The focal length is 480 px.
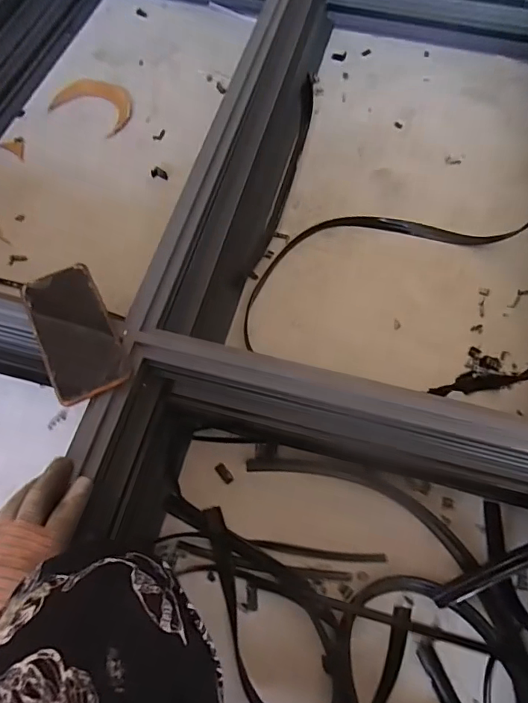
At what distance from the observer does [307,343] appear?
768 millimetres

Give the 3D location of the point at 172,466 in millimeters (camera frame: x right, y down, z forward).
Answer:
(-128, 161, 666)

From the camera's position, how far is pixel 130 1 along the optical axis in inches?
48.23

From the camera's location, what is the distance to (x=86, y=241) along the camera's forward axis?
85.8cm

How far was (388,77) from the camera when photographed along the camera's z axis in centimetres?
107.6

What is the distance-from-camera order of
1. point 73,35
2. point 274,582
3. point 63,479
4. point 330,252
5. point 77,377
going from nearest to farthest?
point 63,479, point 274,582, point 77,377, point 330,252, point 73,35

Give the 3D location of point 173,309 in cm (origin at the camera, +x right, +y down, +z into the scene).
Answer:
(-11.0, -5.1, 57.9)

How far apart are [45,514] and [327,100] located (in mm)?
985

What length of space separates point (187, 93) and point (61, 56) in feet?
1.050

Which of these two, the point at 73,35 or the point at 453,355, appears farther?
the point at 73,35

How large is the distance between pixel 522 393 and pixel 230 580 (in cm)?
51.9

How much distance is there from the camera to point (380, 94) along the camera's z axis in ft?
3.450

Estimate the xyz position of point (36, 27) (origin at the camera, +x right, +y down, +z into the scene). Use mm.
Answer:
(-497, -709, 1040)

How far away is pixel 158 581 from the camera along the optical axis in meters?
0.268

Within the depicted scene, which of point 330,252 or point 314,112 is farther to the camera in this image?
point 314,112

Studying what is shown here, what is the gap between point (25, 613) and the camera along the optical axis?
9.46 inches

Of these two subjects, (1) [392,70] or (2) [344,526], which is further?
(1) [392,70]

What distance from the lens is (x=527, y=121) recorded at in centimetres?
102.6

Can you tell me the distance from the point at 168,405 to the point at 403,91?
91.0 centimetres

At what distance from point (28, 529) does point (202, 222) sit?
1.341 ft

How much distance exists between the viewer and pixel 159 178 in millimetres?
915

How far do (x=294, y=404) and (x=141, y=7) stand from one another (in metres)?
1.156

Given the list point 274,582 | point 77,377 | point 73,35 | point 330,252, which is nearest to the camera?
point 274,582
